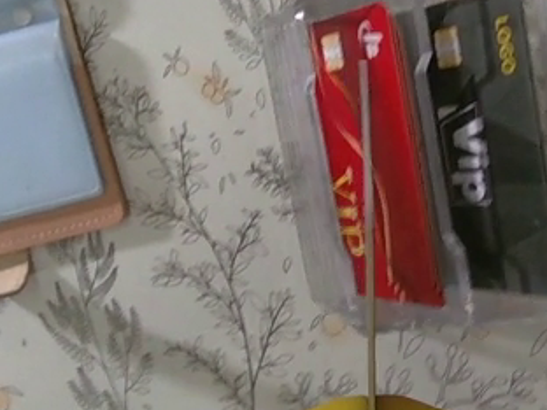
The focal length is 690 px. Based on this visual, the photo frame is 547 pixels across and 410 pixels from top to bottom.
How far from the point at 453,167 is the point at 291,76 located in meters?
0.072

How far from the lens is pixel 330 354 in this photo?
259 millimetres

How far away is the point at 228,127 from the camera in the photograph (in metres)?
0.250

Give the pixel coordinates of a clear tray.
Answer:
(423, 113)

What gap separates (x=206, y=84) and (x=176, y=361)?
0.343ft

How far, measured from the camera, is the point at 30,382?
278 millimetres

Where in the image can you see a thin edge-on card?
(370, 258)

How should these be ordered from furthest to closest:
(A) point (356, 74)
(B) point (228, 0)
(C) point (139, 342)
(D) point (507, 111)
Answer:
(C) point (139, 342), (B) point (228, 0), (A) point (356, 74), (D) point (507, 111)

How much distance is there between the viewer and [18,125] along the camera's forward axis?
250 millimetres

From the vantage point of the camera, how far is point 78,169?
251 mm

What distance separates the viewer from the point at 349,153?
21.6cm

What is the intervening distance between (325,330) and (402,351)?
0.030 meters

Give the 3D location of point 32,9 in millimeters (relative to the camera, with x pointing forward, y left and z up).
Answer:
(244, 82, 68)

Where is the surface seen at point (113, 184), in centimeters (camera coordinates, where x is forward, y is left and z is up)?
(25.4, 5.6, 0.8)

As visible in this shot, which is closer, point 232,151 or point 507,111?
point 507,111

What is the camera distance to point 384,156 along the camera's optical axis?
0.666 ft

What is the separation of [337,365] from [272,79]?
0.356ft

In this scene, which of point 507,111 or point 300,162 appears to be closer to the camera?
point 507,111

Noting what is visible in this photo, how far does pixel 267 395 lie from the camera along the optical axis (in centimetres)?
26.5
